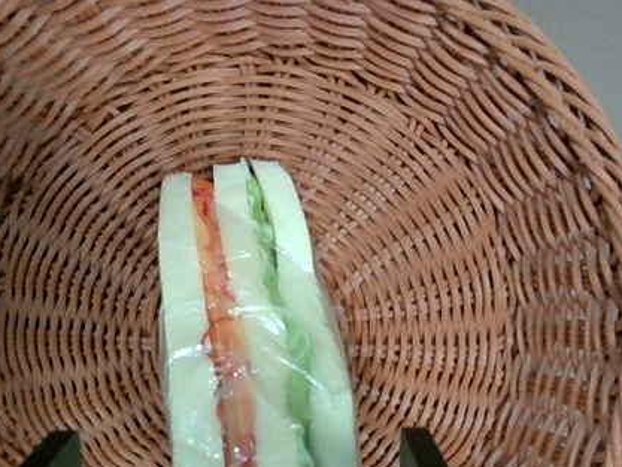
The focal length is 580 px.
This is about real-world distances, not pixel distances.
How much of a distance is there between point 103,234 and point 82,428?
0.081 meters

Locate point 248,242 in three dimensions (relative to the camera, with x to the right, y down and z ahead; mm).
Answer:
(-20, 3, 186)

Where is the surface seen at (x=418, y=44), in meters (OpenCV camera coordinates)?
(0.038, -0.067, 0.205)

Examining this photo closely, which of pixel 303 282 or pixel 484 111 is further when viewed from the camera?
pixel 484 111

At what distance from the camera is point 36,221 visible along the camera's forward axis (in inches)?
9.13

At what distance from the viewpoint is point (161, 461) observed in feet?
0.775

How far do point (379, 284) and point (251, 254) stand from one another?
70 mm

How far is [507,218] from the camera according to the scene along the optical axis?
0.745 ft

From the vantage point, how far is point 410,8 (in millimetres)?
195

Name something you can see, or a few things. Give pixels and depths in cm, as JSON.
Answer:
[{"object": "basket", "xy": [481, 176], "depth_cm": 22.8}]

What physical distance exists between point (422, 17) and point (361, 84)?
0.043 meters

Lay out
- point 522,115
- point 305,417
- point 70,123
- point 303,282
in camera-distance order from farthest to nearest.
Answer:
point 70,123, point 522,115, point 303,282, point 305,417

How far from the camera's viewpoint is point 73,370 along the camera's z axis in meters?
0.235

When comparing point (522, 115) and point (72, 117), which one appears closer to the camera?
point (522, 115)

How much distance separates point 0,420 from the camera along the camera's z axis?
238mm

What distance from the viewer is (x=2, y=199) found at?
0.755ft

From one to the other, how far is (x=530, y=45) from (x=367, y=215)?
8.5cm

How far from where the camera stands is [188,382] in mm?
152
